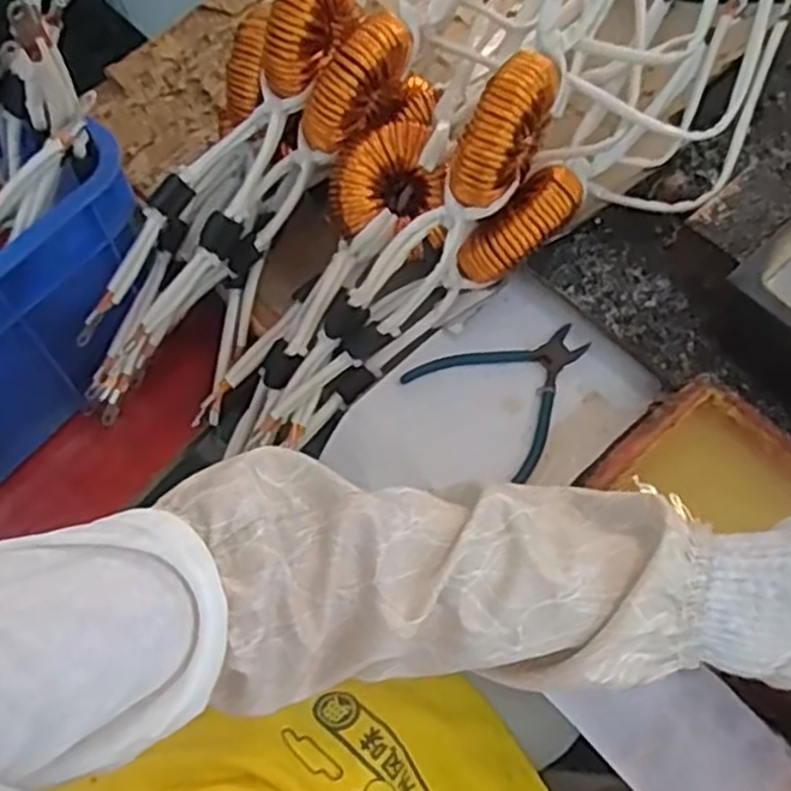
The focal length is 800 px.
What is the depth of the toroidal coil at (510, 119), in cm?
56.7
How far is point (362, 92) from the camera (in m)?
0.599
